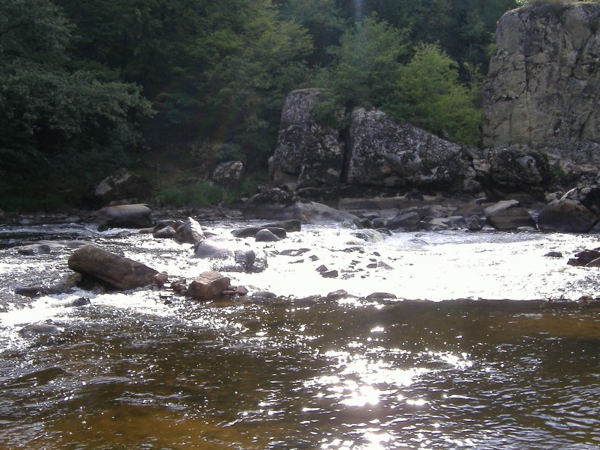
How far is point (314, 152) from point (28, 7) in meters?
11.9

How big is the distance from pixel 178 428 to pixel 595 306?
19.2ft

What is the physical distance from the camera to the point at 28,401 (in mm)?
4772

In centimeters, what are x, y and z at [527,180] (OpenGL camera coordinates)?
(919, 179, -2494)

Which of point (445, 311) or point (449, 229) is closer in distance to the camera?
point (445, 311)

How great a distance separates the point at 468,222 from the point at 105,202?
13.2 metres

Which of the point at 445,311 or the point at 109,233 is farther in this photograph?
the point at 109,233

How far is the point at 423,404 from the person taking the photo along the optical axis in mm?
4605

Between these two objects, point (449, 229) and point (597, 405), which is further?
point (449, 229)

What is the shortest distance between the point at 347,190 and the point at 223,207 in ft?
16.8

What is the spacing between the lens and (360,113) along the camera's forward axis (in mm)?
26421

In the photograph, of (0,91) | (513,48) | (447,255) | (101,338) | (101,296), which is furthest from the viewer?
(513,48)

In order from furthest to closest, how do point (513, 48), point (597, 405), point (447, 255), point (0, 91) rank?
point (513, 48) > point (0, 91) > point (447, 255) > point (597, 405)

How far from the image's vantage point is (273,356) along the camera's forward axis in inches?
233

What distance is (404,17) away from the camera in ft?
123

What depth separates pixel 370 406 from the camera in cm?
459

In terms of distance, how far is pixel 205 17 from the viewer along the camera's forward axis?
99.8ft

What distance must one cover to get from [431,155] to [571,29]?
884cm

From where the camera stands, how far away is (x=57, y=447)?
398 centimetres

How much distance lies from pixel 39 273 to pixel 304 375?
6226mm

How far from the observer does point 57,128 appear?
923 inches

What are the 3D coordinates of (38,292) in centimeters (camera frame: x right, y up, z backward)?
(-368, -95, -874)

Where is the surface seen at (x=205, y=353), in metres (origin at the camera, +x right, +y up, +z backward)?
(-0.93, -1.26, -6.06)
